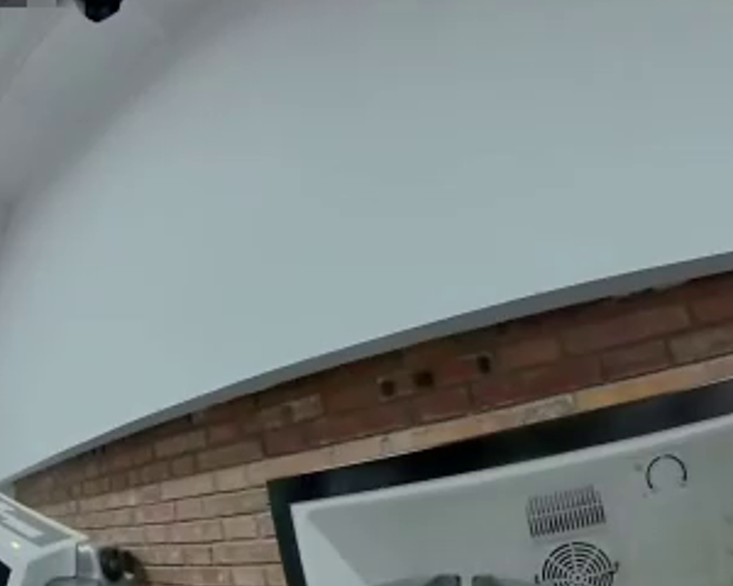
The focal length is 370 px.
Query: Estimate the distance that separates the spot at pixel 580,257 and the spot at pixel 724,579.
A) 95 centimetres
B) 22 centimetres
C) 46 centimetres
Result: C
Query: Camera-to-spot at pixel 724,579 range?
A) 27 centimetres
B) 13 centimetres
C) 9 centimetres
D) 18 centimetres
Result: D
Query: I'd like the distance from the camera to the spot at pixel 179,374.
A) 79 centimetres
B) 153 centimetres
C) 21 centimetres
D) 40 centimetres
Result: A
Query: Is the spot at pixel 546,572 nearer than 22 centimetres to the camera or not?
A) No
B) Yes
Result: A
